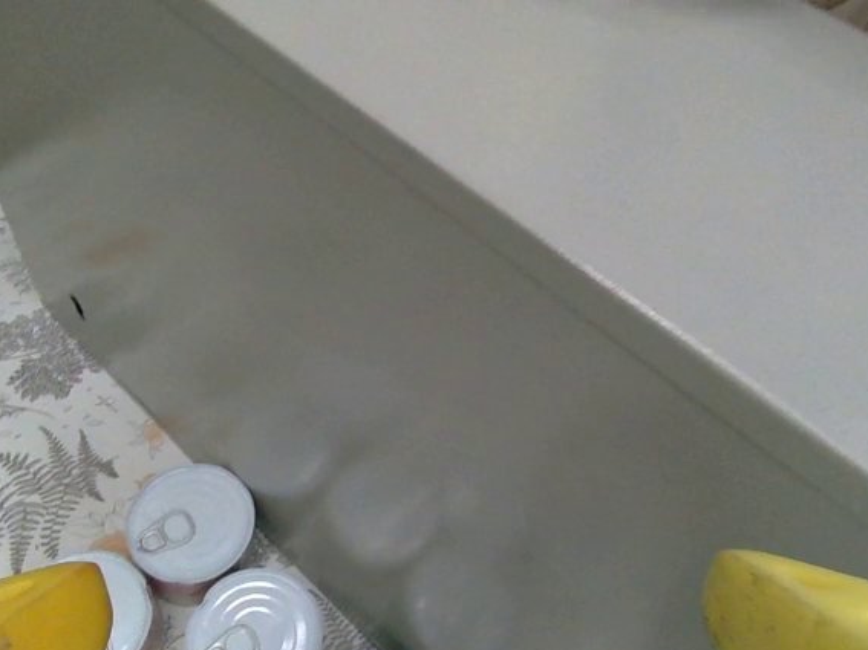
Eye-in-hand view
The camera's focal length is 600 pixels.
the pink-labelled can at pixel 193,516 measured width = 74 millimeters
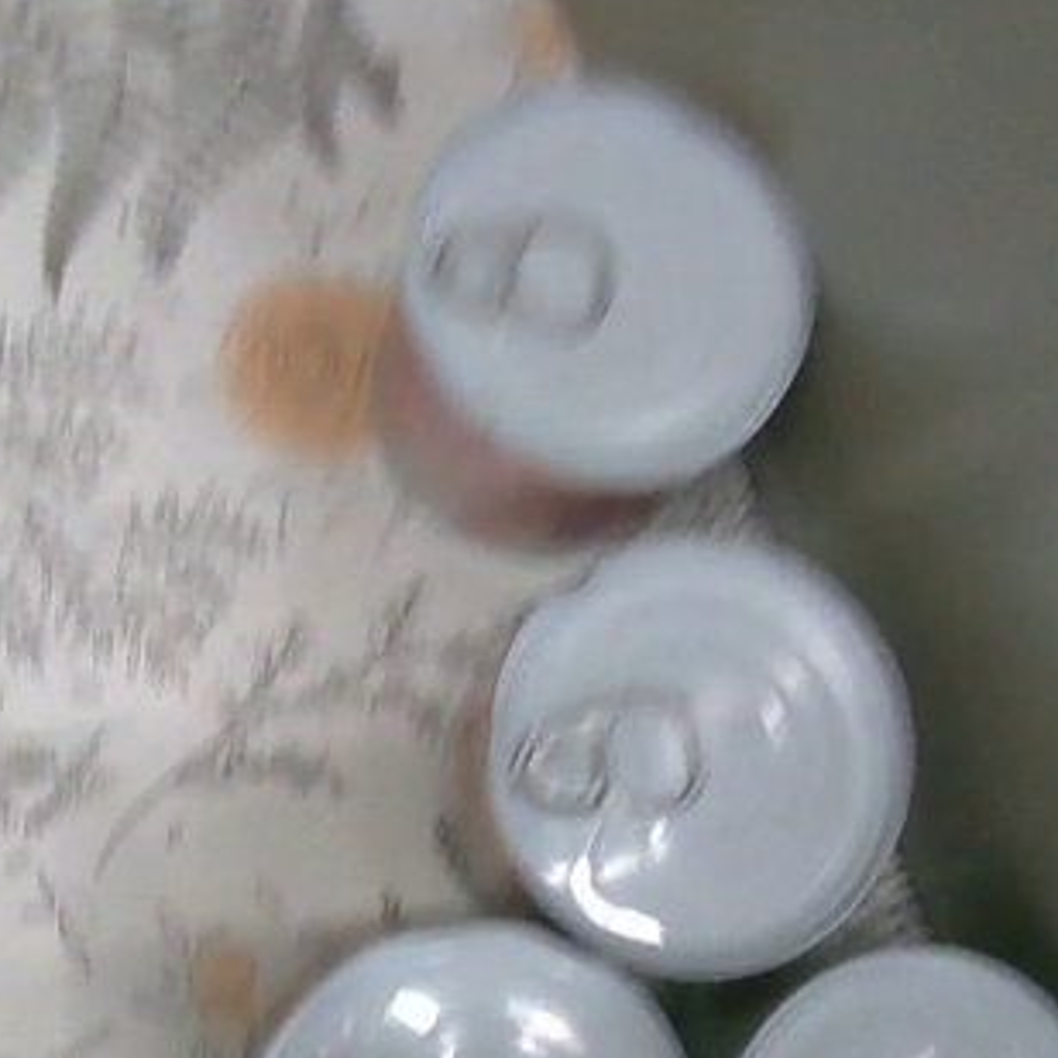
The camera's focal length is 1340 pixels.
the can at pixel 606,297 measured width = 72 millimeters
